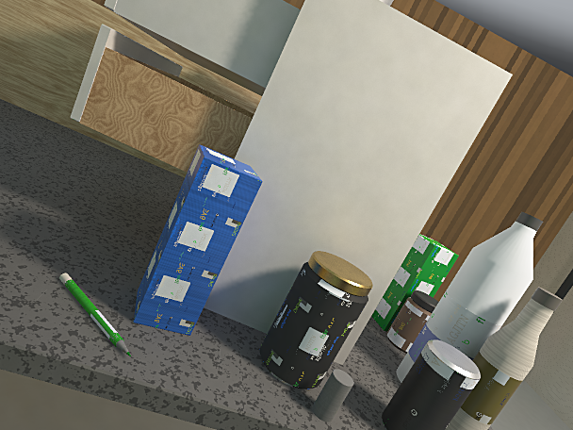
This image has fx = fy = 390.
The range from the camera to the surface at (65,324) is 39.8 centimeters.
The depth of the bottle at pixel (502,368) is 51.1 centimeters.
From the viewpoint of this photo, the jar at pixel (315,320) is 45.1 centimeters away.
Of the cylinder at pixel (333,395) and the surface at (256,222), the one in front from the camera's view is the cylinder at pixel (333,395).
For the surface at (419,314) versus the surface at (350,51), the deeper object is the surface at (419,314).
